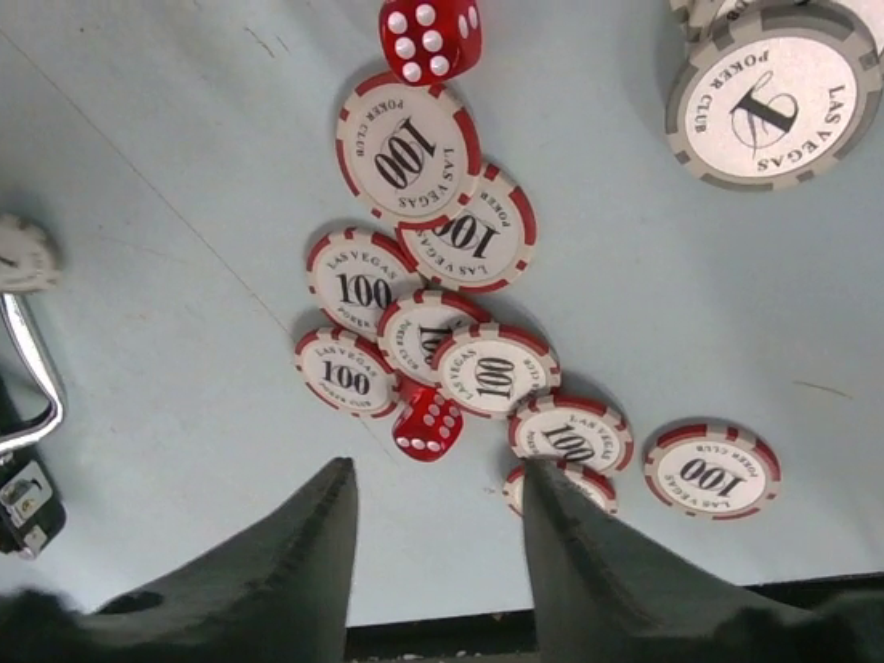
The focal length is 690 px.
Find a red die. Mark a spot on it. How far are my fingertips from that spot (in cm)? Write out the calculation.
Where the fingertips would meet: at (437, 469), depth ≈ 14.9 cm
Red die: at (451, 47), depth ≈ 14.3 cm
Ahead = object depth - fingertip depth = 14.3 - 14.9 = -0.6 cm
Right of the fingertips ≈ 0.3 cm
Down from the fingertips ≈ -8.8 cm
Distance = sqrt(ahead^2 + right^2 + down^2) = sqrt((-0.6)^2 + 0.3^2 + (-8.8)^2) = 8.8 cm
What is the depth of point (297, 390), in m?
0.258
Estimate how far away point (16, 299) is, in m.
0.271
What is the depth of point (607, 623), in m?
0.067
